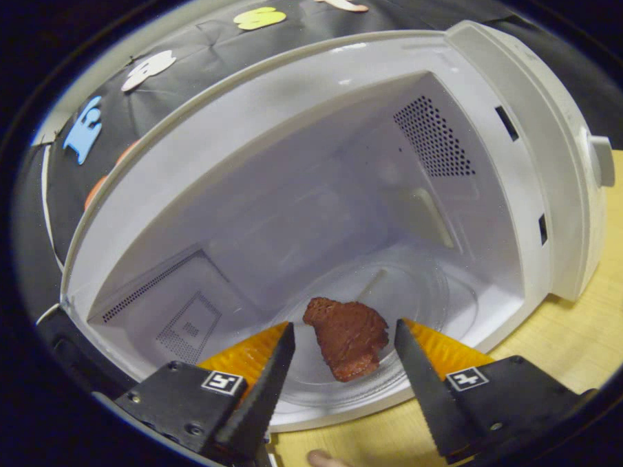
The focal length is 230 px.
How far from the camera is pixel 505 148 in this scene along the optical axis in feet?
0.239

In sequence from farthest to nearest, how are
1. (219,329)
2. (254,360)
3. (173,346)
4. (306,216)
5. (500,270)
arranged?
(306,216) > (219,329) > (173,346) > (500,270) > (254,360)

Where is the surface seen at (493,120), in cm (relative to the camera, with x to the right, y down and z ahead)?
(9.0, -6.8, 6.8)

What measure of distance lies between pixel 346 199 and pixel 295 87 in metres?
0.282

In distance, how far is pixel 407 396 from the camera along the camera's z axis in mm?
114

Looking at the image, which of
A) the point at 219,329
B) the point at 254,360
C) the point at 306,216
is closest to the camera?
the point at 254,360

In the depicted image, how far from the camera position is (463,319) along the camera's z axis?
5.37 inches

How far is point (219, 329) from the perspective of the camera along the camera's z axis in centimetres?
25.9

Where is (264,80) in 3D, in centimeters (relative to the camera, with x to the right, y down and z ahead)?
(-1.9, -6.2, 5.9)

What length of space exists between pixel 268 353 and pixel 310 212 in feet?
0.844

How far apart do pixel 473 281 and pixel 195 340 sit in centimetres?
31.1

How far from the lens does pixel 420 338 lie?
10.2cm

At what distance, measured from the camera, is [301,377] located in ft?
0.579

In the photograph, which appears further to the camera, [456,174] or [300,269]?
[300,269]

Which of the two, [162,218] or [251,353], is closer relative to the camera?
[162,218]

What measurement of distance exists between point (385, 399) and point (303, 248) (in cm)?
26.8

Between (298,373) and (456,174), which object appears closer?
(456,174)

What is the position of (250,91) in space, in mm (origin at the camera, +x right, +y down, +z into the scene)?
(-23, -57, 61)

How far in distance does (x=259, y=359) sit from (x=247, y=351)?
11 millimetres

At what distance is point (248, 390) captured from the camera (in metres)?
0.065

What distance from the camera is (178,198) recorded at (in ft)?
0.233

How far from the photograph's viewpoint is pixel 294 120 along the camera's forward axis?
7.0 cm

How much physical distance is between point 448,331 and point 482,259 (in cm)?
7.3
